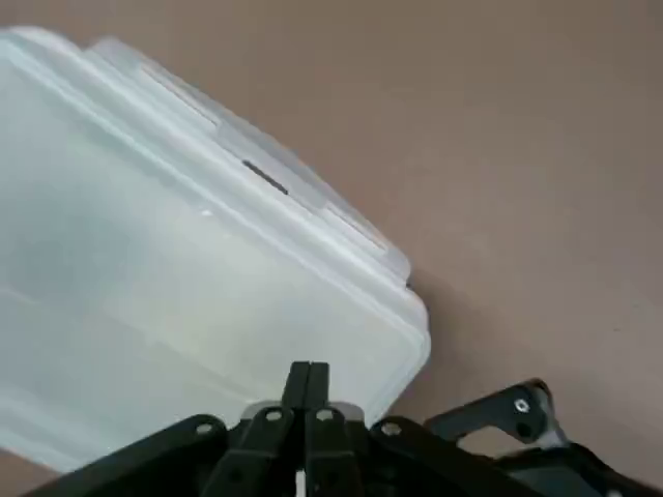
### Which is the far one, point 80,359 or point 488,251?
point 488,251

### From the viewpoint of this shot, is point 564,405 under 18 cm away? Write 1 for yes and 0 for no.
0

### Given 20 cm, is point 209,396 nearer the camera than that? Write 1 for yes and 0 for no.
0

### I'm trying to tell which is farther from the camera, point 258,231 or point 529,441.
point 529,441

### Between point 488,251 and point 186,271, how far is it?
approximately 23.0 cm

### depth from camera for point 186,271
approximately 26.0 cm

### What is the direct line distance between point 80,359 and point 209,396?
approximately 8.4 cm

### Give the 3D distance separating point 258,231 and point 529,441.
approximately 17.5 cm

